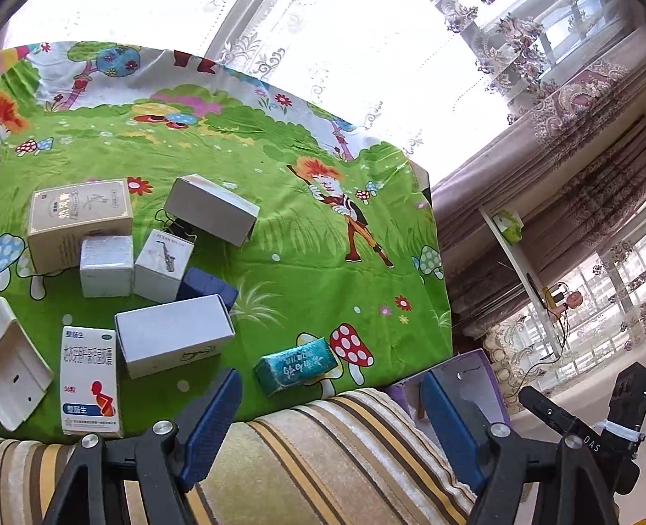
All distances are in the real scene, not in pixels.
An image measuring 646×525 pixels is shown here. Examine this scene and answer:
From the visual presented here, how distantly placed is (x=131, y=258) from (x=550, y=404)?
1.197ft

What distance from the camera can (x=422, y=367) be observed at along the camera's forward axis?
358mm

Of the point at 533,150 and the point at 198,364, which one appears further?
the point at 533,150

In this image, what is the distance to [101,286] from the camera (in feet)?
0.554

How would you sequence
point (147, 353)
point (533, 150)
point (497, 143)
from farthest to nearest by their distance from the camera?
point (497, 143), point (533, 150), point (147, 353)

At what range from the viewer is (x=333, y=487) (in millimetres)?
129

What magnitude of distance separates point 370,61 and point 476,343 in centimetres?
175.3

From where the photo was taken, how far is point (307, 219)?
0.406 metres

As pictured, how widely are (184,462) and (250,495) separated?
90mm

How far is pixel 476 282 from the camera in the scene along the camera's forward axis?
159.9 cm

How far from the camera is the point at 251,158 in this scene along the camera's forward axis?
16.78 inches

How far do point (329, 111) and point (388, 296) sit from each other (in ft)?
1.822

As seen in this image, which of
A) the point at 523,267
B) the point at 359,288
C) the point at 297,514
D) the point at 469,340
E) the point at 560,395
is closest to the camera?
the point at 297,514

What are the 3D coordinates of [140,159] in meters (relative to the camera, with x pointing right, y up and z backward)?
(-0.230, 0.137, -0.289)

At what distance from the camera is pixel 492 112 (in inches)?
32.60

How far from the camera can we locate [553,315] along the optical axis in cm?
92.7

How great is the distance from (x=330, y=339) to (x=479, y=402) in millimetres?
416

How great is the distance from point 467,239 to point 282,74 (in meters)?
1.160

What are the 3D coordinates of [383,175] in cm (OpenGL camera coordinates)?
(12.9, 18.9, -58.4)

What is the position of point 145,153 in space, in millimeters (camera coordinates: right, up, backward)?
(-232, 150, -300)

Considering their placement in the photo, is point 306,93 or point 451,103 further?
point 451,103

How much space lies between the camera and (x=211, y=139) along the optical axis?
1.301 feet

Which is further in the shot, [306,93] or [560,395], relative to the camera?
[560,395]
